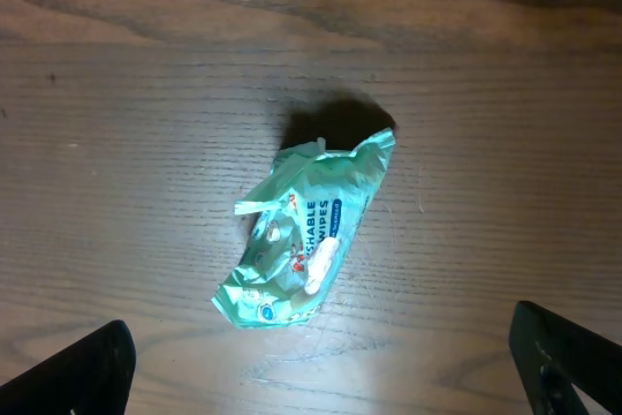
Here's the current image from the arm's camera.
Seen from the hand camera, aiming at the green packet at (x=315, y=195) calls for a shift up.
The lateral move that lines the hand up with the green packet is 0.2 centimeters to the right.
